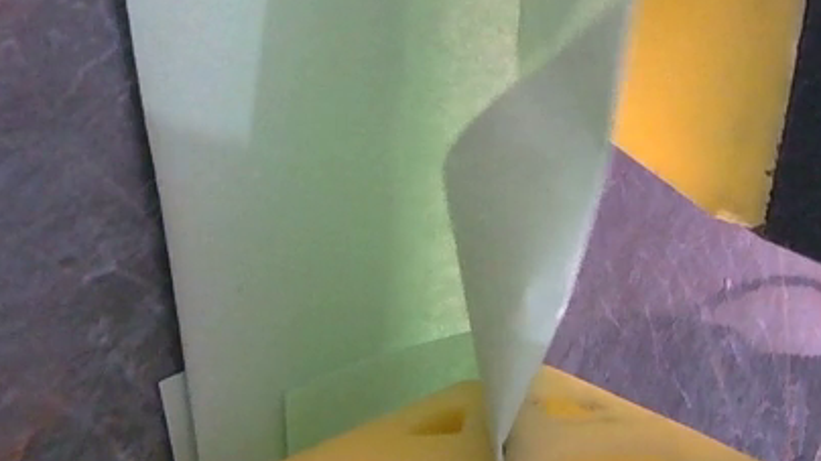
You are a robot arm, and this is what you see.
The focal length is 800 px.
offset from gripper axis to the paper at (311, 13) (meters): left 0.027, then up 0.039
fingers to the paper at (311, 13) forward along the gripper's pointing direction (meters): 0.030
